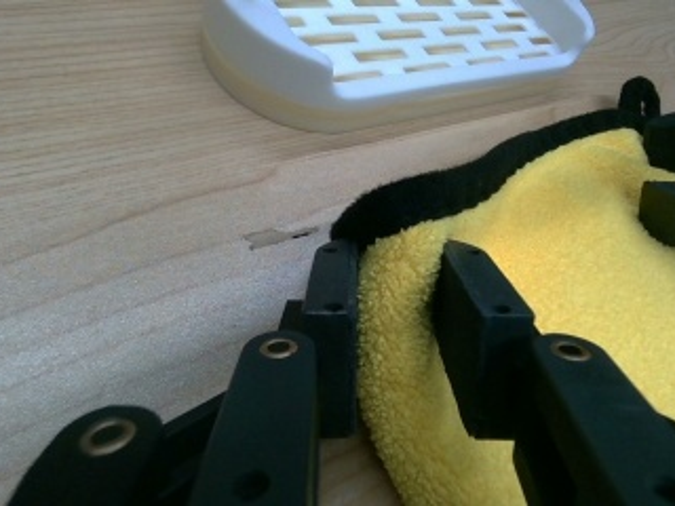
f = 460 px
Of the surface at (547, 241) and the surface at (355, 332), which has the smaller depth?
the surface at (355, 332)

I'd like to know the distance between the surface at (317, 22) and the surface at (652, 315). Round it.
5 inches

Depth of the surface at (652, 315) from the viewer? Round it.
5 inches

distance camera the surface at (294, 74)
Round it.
5 inches

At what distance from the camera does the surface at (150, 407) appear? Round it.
4 inches

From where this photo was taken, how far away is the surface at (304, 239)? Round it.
5 inches

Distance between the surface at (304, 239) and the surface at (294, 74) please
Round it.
2 inches

